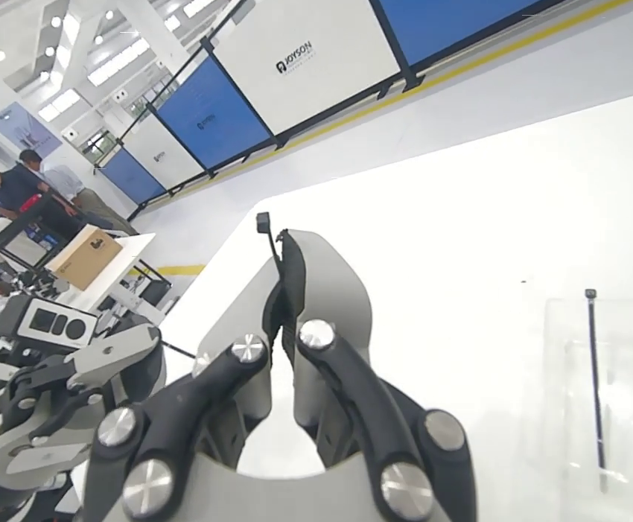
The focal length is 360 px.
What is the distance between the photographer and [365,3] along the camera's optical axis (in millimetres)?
2036

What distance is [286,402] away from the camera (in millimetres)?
322

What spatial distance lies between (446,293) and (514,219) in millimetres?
92

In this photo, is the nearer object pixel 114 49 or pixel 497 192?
pixel 497 192

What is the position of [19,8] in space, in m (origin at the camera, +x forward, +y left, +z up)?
(3.870, 3.738, 3.197)

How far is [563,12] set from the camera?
1.75 meters

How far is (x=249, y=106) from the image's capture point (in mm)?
2974

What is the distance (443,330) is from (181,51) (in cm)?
571.1

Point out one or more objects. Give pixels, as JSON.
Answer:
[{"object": "spare black zip tie", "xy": [594, 375]}]

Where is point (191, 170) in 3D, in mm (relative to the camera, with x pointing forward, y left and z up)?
(4057, 1539, 1130)

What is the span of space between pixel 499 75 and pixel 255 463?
204.1cm

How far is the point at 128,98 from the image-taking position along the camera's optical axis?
467.8 centimetres

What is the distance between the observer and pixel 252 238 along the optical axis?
0.62m

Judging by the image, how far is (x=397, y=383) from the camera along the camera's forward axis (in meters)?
0.28

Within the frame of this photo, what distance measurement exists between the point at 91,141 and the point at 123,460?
5.79 meters

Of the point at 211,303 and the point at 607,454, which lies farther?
the point at 211,303

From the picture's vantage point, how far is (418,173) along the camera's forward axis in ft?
1.51

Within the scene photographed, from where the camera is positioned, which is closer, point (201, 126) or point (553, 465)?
point (553, 465)
